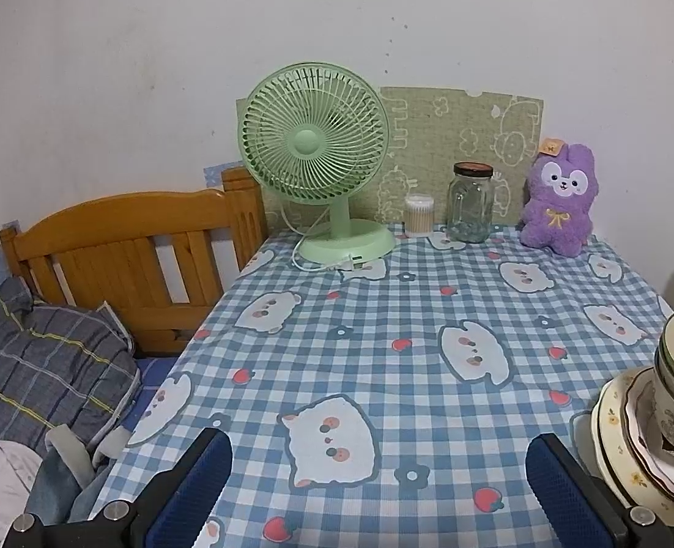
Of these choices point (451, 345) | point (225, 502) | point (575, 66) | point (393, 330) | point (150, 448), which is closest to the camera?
point (225, 502)

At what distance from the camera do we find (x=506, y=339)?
40.8 cm

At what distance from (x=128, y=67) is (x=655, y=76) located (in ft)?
3.70

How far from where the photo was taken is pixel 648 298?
1.479ft

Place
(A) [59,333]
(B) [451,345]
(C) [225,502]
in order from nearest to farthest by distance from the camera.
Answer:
(C) [225,502] < (B) [451,345] < (A) [59,333]

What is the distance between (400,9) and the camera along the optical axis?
565 millimetres

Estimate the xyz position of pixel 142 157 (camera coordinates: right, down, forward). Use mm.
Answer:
(-449, -278, 755)

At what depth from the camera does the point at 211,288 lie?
87.0 cm

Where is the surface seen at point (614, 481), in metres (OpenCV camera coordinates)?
(0.202, 0.146, 0.187)

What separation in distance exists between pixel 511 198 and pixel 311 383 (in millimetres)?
567

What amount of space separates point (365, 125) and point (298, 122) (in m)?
0.09

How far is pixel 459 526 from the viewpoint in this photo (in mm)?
218

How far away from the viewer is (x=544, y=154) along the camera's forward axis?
24.01 inches

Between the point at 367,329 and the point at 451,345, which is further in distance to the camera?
the point at 367,329

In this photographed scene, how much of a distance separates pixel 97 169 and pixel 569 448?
3.439 feet

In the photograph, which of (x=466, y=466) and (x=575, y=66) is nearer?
(x=466, y=466)

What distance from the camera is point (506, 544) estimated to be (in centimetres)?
19.6

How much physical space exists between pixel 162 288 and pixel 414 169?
0.67m

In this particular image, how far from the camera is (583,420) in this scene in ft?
0.93

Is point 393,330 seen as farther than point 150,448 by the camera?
Yes

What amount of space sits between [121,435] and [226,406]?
0.34m

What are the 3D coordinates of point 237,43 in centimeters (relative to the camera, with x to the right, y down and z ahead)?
(-20.5, -46.1, 62.8)

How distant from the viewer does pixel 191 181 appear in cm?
77.3
